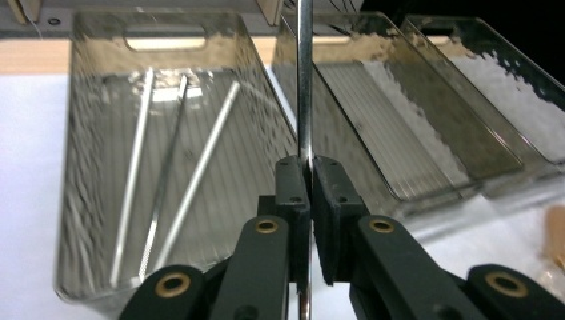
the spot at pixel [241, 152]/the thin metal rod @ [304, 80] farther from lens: The spot at pixel [241, 152]
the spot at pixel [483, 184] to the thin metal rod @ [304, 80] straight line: 22.2 cm
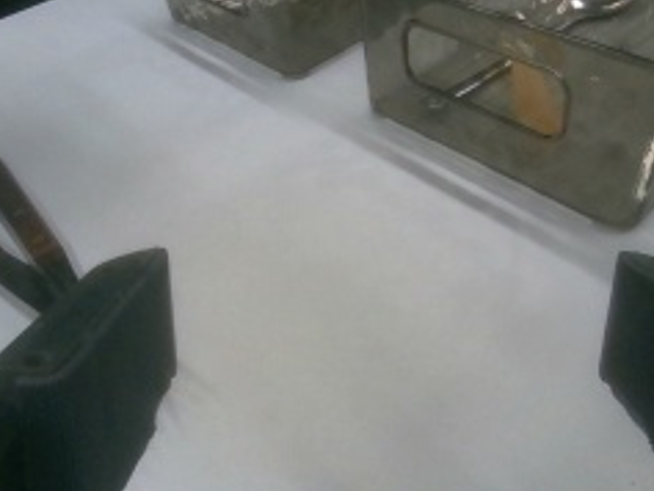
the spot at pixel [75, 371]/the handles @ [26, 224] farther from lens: The handles @ [26, 224]
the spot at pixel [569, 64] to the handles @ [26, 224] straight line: 25.2 cm
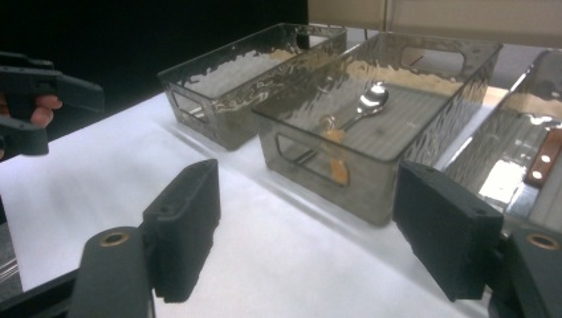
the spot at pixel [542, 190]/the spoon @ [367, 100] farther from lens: The spoon @ [367, 100]
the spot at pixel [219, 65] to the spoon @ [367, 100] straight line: 25.1 cm
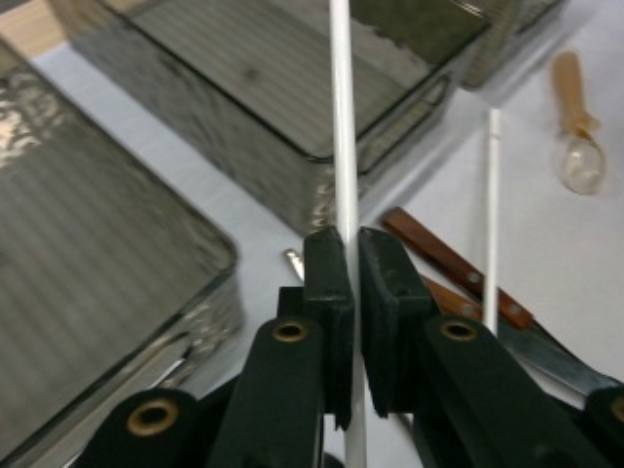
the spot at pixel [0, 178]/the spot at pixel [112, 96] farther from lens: The spot at pixel [112, 96]
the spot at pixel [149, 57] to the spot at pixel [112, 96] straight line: 8.4 cm
